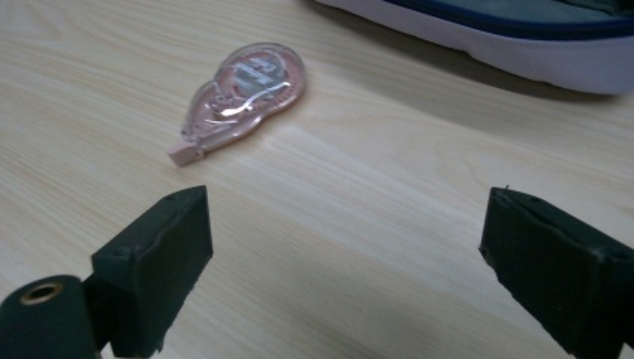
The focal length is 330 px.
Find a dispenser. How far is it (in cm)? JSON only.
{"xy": [241, 94], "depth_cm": 18.5}
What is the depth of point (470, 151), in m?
0.163
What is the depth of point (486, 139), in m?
0.166
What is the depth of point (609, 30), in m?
0.135
